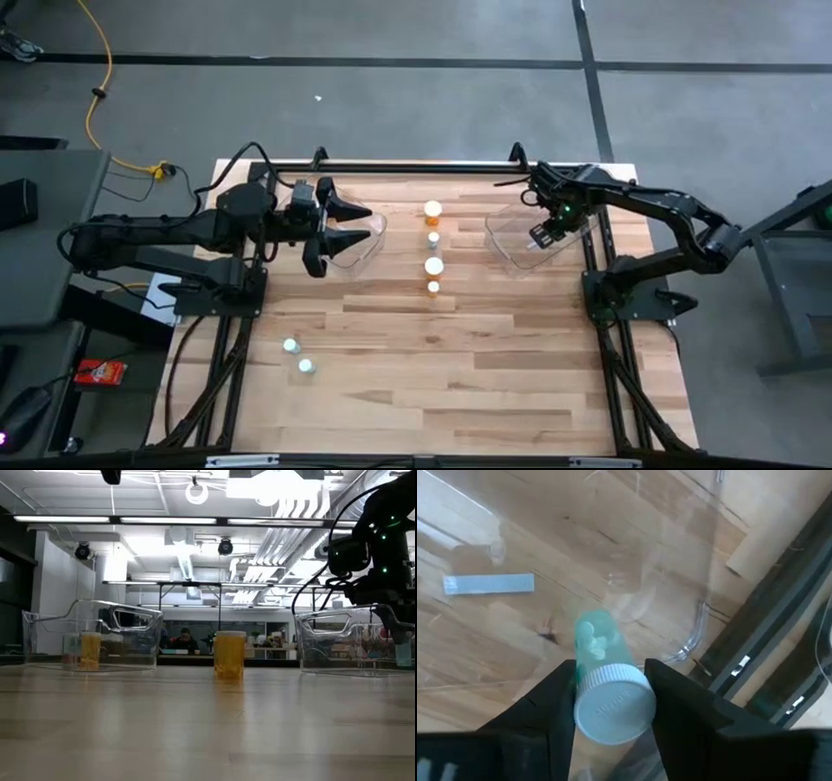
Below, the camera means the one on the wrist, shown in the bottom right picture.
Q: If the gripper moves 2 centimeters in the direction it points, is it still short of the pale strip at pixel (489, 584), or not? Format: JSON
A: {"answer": true}
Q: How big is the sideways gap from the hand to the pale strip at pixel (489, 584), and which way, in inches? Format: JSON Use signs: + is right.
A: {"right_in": -2.4}
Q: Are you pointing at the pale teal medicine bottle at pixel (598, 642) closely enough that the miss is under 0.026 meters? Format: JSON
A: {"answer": true}
